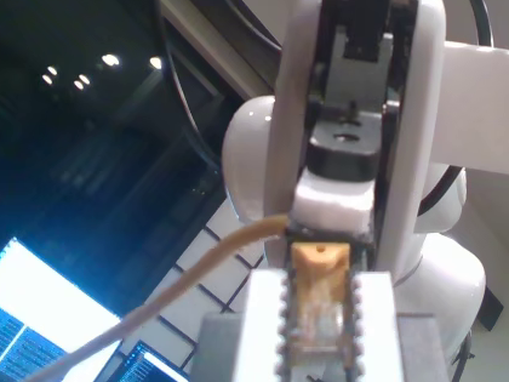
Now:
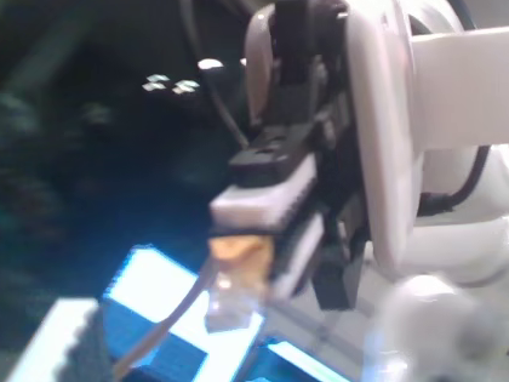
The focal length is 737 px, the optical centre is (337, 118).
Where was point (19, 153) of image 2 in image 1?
out of view
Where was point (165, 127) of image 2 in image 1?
[57, 123]
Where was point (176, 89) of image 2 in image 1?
[74, 83]
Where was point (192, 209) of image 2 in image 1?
[76, 211]
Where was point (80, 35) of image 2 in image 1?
out of view
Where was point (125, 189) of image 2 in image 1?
[5, 184]
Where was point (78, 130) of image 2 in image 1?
out of view
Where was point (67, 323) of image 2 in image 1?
on the gripper
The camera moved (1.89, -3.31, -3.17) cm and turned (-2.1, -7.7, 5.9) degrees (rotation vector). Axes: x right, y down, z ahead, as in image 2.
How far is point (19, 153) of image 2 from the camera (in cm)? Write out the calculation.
In image 1: out of view, so can't triangulate
Depth by eye ≈ 262.5 cm
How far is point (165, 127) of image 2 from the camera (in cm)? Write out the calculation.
In image 1: (57, 123)
Lens distortion: small
With the camera's turn undone = (57, 123) rotated by (2.1, 7.7, -5.9) degrees = (166, 119)
Shift in y = 119 - 127 = -8 px, too small to triangulate
Depth by eye ≈ 284.4 cm
